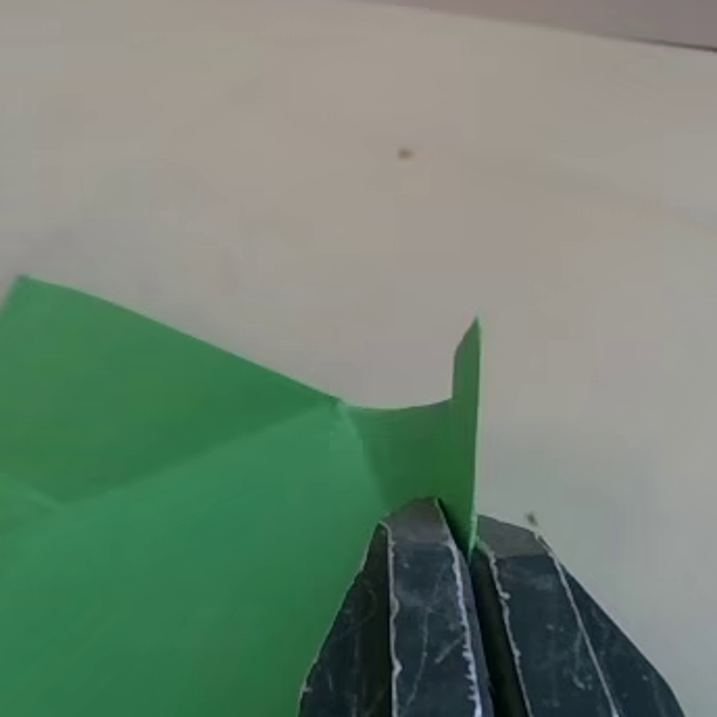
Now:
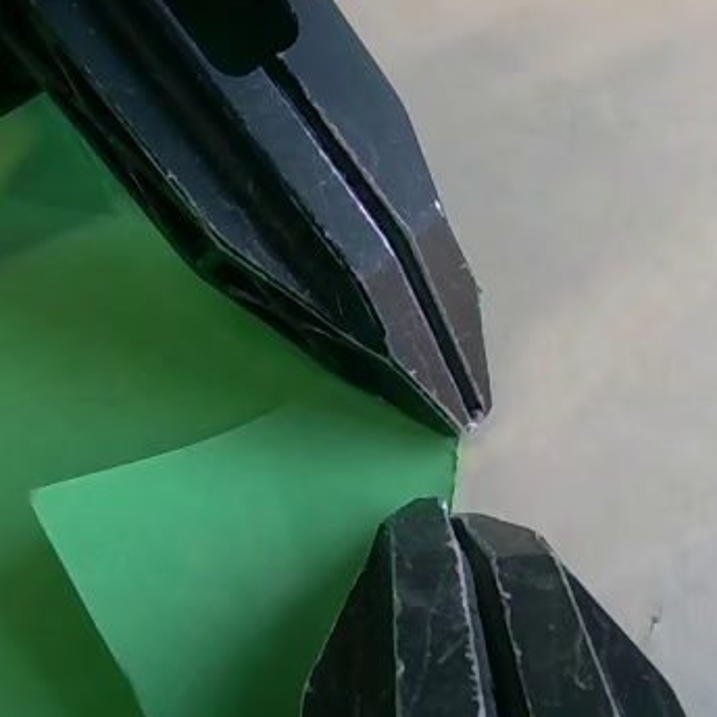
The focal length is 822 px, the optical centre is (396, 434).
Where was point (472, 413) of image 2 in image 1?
moved
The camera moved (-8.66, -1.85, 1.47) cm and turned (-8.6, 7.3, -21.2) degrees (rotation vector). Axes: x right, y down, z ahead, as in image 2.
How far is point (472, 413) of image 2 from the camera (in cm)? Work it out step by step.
Same point in image 1: it moved, so can't triangulate
Estimated depth ≈ 10.8 cm
